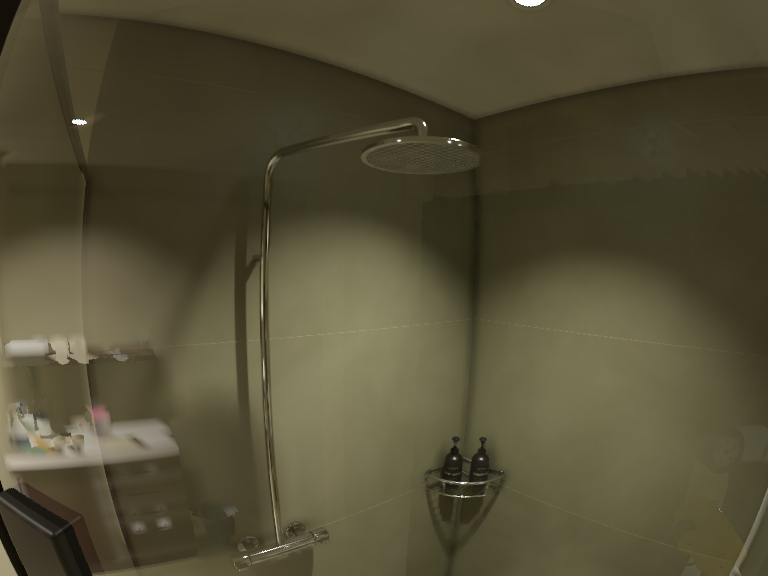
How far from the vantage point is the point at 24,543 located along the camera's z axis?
0.095m

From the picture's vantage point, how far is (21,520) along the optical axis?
0.307 feet

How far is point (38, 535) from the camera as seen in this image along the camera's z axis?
9.2cm

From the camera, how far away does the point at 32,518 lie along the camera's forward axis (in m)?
0.095

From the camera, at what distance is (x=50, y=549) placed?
9.2 cm
